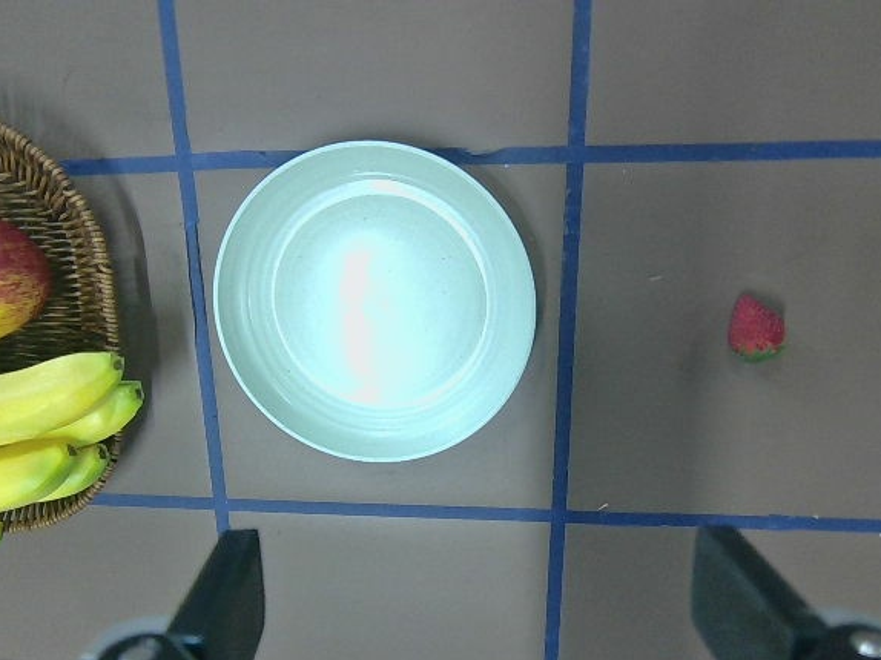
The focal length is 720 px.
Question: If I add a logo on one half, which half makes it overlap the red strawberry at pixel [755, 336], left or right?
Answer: Right.

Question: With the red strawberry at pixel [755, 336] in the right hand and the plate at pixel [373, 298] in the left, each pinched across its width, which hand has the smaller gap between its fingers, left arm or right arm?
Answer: Right arm.

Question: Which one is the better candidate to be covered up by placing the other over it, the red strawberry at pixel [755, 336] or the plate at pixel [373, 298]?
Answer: The red strawberry.

